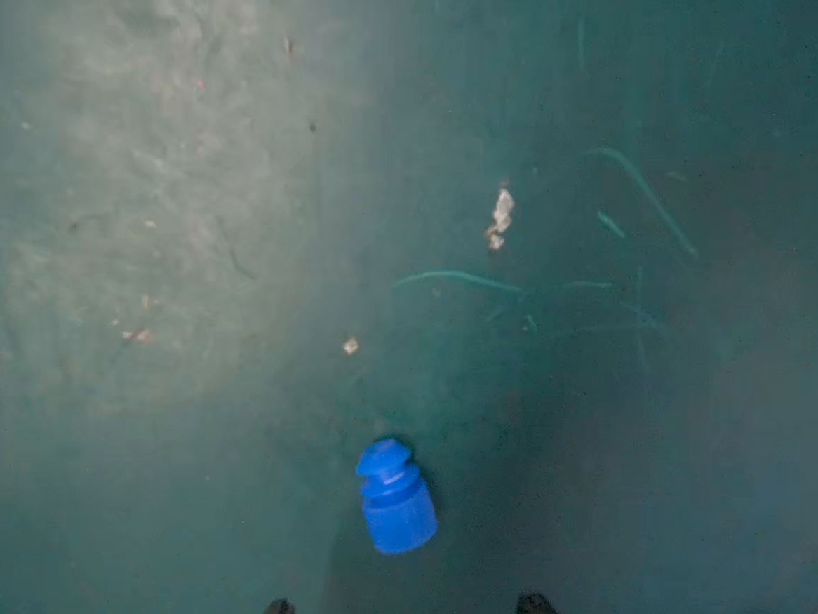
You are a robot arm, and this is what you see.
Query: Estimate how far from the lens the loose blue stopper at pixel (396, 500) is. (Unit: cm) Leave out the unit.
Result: 10.8
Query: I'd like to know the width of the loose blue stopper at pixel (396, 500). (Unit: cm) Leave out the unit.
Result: 1.6
